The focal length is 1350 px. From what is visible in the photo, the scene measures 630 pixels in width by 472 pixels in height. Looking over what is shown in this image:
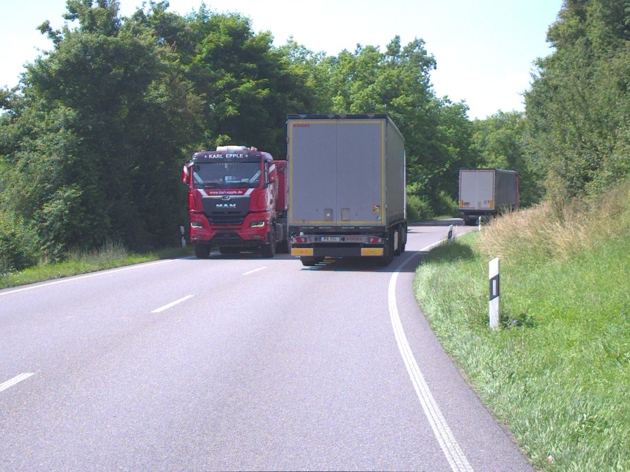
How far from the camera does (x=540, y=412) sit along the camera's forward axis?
983cm

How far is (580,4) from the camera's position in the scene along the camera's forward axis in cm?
7303

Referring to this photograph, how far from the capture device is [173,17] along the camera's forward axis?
54228 millimetres

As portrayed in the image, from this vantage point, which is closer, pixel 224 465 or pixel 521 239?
pixel 224 465

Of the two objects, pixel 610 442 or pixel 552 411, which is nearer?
pixel 610 442

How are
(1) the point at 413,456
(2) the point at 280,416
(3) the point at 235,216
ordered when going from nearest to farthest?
1. (1) the point at 413,456
2. (2) the point at 280,416
3. (3) the point at 235,216

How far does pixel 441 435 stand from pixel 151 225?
38655 mm

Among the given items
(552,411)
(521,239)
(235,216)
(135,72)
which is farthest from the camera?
(135,72)

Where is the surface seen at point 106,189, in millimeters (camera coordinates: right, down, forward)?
(-6692, -1479, 43188)

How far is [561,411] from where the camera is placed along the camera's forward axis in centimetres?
944

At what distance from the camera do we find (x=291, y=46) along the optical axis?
79.7 m

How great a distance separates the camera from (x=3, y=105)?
47.8 m

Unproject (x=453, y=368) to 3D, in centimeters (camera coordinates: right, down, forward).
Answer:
(137, 129, 1328)

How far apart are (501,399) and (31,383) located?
4.19 meters

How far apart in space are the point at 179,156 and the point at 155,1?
6.89 metres

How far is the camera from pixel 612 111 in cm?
3819

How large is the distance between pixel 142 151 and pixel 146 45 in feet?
12.3

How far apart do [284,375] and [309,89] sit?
201ft

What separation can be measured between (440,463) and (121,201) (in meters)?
37.4

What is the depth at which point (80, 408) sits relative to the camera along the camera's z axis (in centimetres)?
1042

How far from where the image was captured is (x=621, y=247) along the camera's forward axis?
2477cm

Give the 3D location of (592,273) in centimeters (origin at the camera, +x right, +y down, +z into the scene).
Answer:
(482, 66, 2353)

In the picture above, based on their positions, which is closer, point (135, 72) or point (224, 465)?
point (224, 465)
